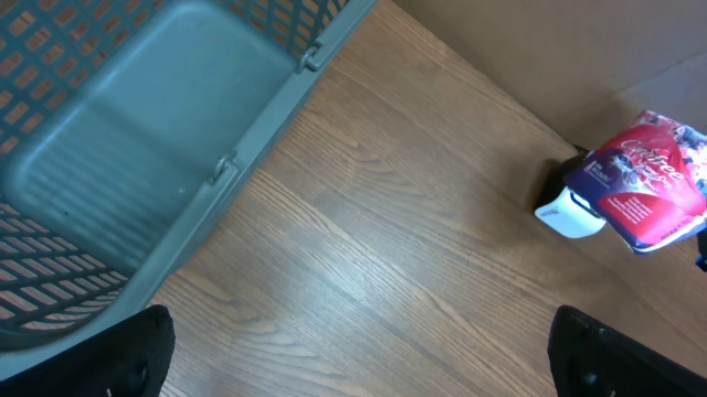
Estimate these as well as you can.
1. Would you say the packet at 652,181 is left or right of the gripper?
Right
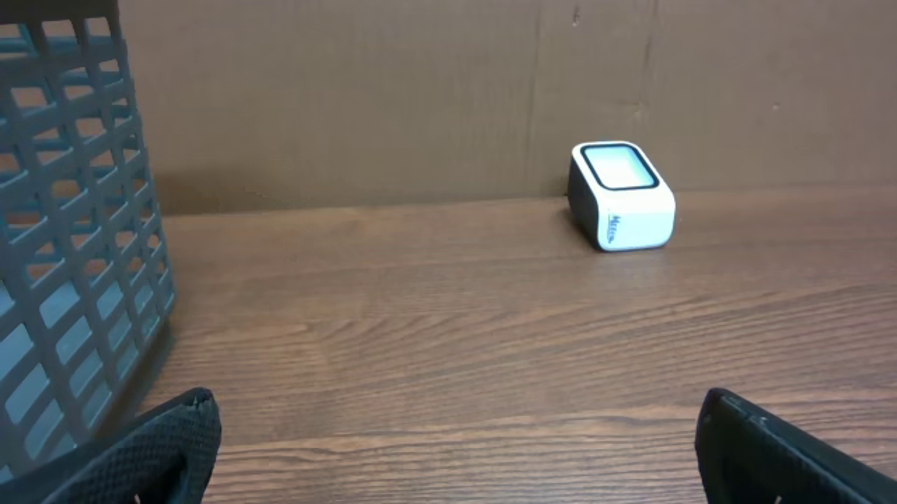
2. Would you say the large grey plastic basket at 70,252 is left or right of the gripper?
Left
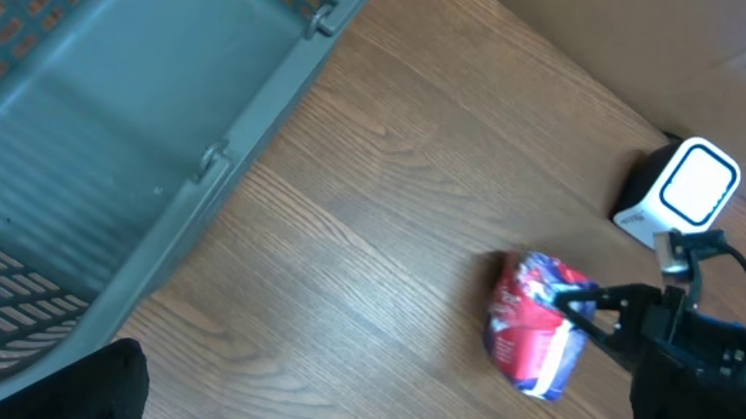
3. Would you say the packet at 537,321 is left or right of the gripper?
Right
